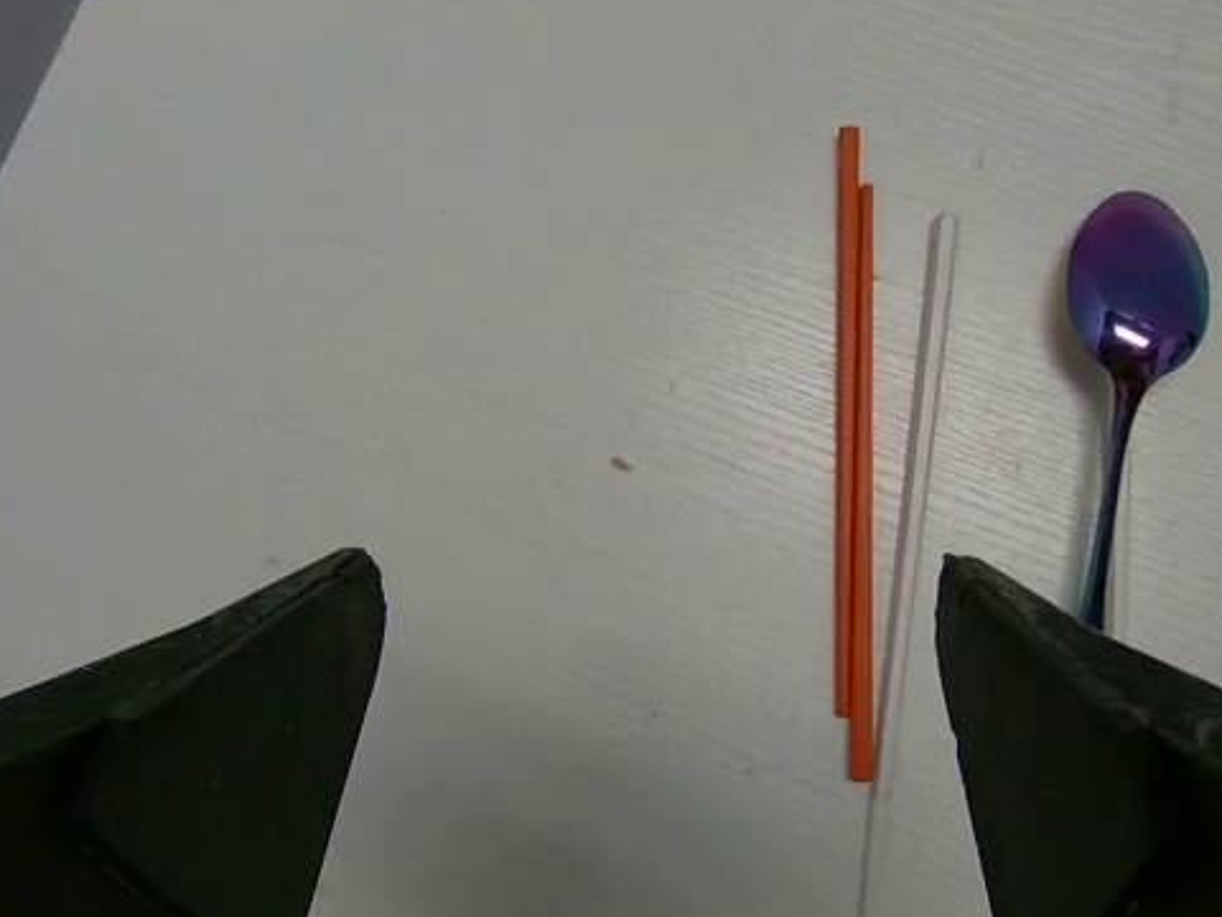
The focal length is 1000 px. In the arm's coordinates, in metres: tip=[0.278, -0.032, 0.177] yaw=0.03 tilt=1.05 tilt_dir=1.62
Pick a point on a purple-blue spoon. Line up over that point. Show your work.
Purple-blue spoon: pixel (1136, 301)
Spot straight below the gripper: (702, 601)
Offset right in the picture ≈ 0.131 m
Offset up in the picture ≈ 0.087 m
Picture right, in the arm's axes = (cos(yaw), sin(yaw)) = (cos(0.03), sin(0.03)) = (1.000, 0.030)
Picture up, in the arm's axes = (-sin(yaw), cos(yaw)) = (-0.030, 1.000)
Move = offset right × picture right + offset up × picture up = 0.131 × (1.000, 0.030) + 0.087 × (-0.030, 1.000) = (0.128, 0.091) m
New position = tip + move = (0.278, -0.032) + (0.128, 0.091) = (0.406, 0.059) m
Distance to move = √(0.128² + 0.091²) = 0.157 m
Lined up to begin with (within 0.02 m)? 0.157 ≥ 0.02, so no
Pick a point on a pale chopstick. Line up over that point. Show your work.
Pale chopstick: pixel (907, 559)
Spot straight below the gripper: (702, 601)
Offset right in the picture ≈ 0.064 m
Offset up in the picture ≈ 0.013 m
Picture right, in the arm's axes = (cos(yaw), sin(yaw)) = (cos(0.03), sin(0.03)) = (1.000, 0.030)
Picture up, in the arm's axes = (-sin(yaw), cos(yaw)) = (-0.030, 1.000)
Move = offset right × picture right + offset up × picture up = 0.064 × (1.000, 0.030) + 0.013 × (-0.030, 1.000) = (0.064, 0.015) m
New position = tip + move = (0.278, -0.032) + (0.064, 0.015) = (0.342, -0.017) m
Distance to move = √(0.064² + 0.015²) = 0.066 m
Lined up to begin with (within 0.02 m)? 0.066 ≥ 0.02, so no
